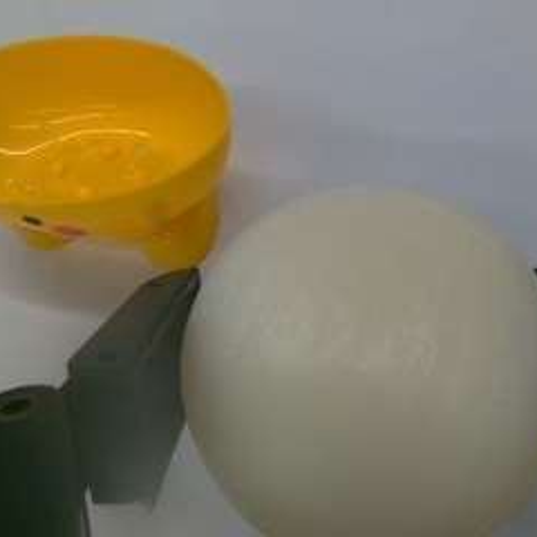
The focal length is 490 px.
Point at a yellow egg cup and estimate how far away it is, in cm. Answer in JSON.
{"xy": [63, 135], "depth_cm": 19.3}
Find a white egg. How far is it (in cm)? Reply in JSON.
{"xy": [372, 365], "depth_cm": 7.0}
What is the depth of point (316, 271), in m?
0.077
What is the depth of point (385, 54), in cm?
23.3
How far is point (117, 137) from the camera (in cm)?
19.2
